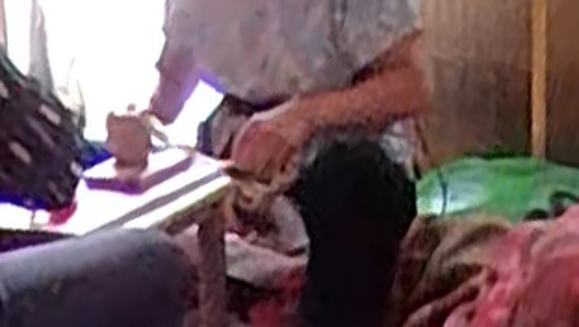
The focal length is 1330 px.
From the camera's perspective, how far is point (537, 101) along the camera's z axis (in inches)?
80.60

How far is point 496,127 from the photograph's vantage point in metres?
2.165

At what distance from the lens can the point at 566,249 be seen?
1618mm

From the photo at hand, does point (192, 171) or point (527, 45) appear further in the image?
point (527, 45)

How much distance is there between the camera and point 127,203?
5.190 feet

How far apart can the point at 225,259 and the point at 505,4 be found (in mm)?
501

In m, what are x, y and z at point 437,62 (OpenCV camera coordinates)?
(0.225, -0.154, 2.030)

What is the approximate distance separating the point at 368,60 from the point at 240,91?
1.012ft

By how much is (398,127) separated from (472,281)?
11.84 inches

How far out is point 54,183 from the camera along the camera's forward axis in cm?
100.0

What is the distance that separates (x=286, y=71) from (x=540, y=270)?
1.385ft

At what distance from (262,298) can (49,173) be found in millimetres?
744

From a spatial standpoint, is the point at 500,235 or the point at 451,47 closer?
the point at 500,235

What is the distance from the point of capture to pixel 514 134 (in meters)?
2.188

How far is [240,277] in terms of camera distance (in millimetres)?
1731

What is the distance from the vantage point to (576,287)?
5.285 ft

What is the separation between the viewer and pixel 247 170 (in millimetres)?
1832

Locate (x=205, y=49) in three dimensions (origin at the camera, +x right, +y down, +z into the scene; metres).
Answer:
(-0.120, -0.163, 1.920)

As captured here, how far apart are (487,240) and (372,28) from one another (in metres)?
0.331

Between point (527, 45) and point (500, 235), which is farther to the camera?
point (527, 45)

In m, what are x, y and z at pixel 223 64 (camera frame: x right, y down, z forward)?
(-0.091, -0.138, 1.870)
